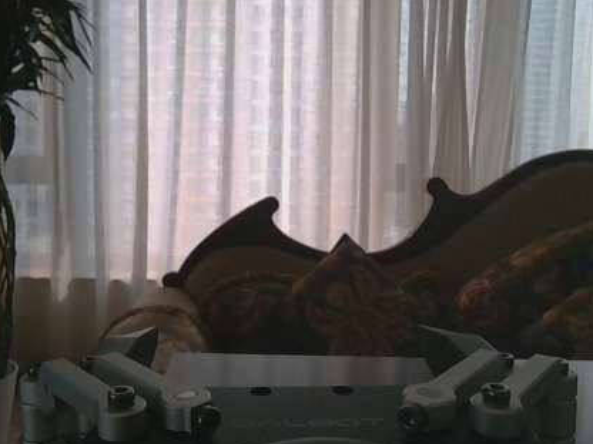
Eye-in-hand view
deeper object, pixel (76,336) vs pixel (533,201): pixel (76,336)
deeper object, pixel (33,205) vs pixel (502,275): pixel (33,205)
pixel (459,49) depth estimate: 245 cm
